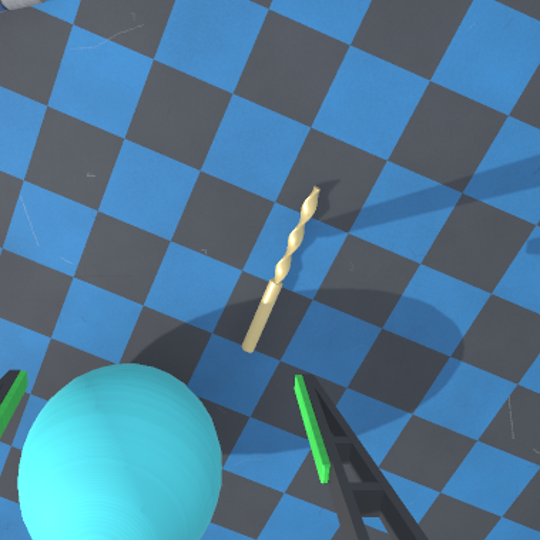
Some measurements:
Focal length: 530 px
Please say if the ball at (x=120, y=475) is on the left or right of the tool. left
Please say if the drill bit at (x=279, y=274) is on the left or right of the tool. right
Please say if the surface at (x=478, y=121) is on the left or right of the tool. right
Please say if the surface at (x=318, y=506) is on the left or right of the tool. right
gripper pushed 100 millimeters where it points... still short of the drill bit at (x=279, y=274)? no
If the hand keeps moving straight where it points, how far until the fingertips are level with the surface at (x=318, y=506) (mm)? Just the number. 52
